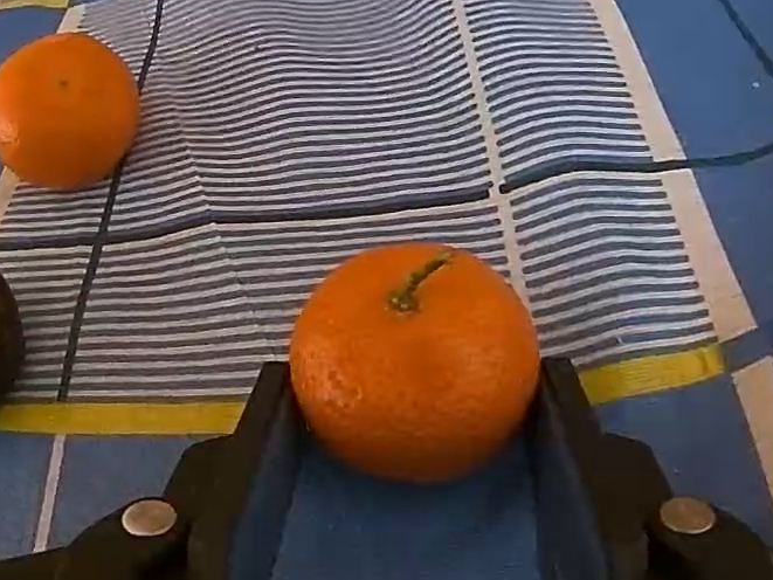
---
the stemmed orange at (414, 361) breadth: 36 mm
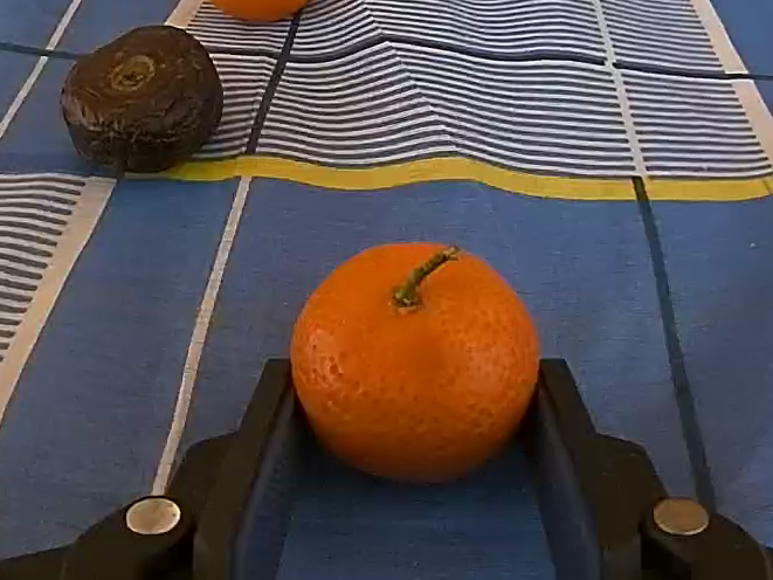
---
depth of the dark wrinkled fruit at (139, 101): 153 mm
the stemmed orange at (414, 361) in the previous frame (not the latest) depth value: 96 mm
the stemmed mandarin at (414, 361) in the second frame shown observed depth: 96 mm
